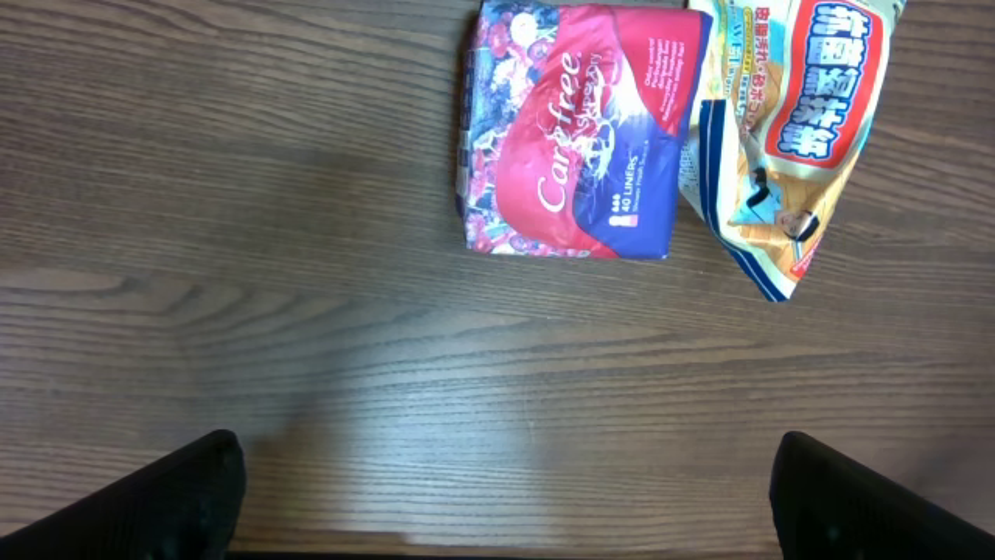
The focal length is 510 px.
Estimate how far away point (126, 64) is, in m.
0.273
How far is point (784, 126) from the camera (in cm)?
27.4
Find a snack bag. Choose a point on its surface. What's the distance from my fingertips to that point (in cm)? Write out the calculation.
Where the fingertips would meet: pixel (494, 460), depth ≈ 9.5 cm
Snack bag: pixel (793, 72), depth ≈ 27.1 cm
Forward = object depth - fingertip depth = 27.1 - 9.5 = 17.6 cm
Right of the fingertips ≈ 16.0 cm
Down from the fingertips ≈ -14.7 cm
Total distance = sqrt(forward^2 + right^2 + down^2) = sqrt(17.6^2 + 16.0^2 + (-14.7)^2) = 28.0 cm
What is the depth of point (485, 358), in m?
0.349
